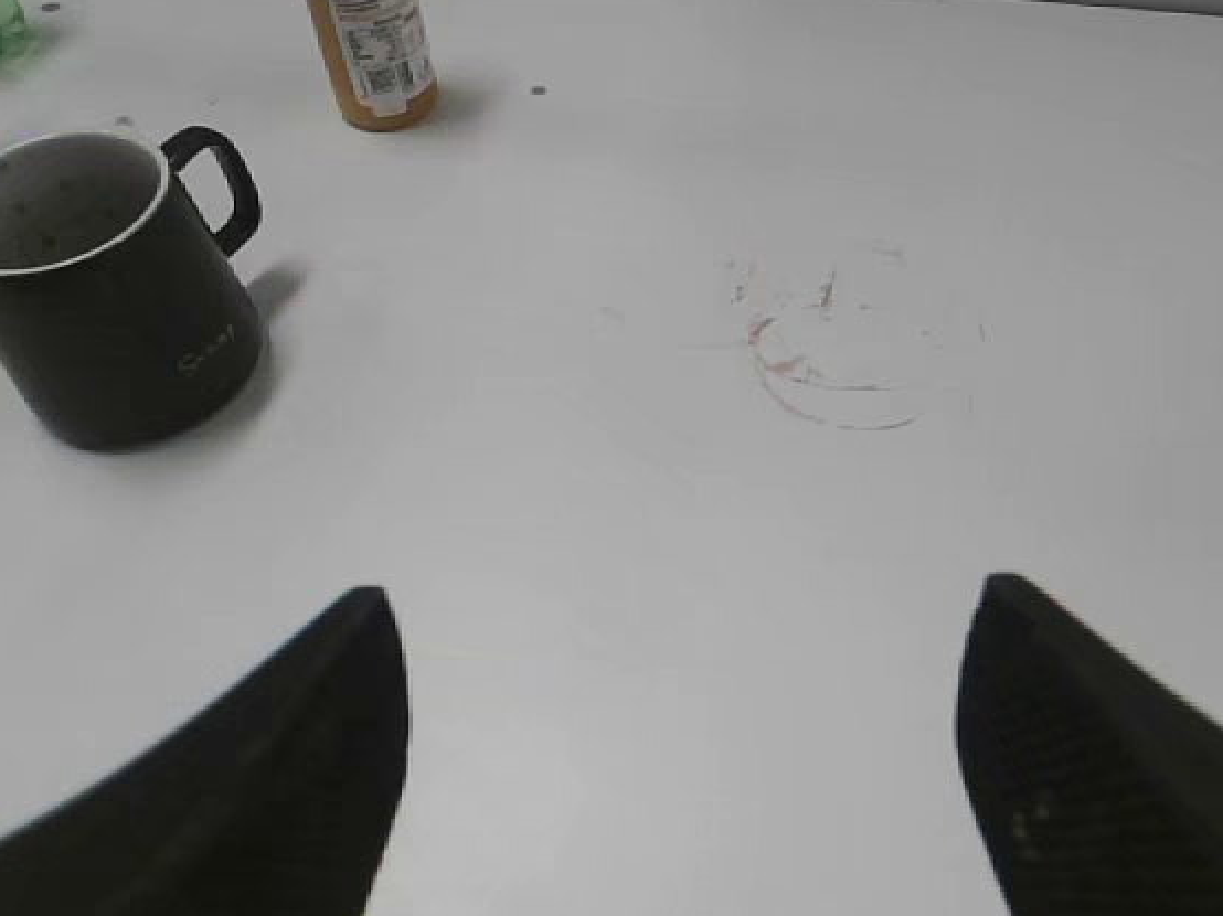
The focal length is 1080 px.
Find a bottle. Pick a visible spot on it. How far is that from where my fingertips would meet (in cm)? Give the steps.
Where the fingertips would meet: pixel (689, 670), depth ≈ 12.1 cm
Bottle: pixel (365, 3), depth ≈ 49.6 cm
Ahead = object depth − fingertip depth = 49.6 − 12.1 = 37.5 cm
Right of the fingertips ≈ -15.1 cm
Down from the fingertips ≈ -22.5 cm
Straight-line distance = √(ahead² + right² + down²) = √(37.5² + (-15.1)² + (-22.5)²) = 46.3 cm
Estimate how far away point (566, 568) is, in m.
0.377
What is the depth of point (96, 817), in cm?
7.6
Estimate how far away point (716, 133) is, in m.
0.540
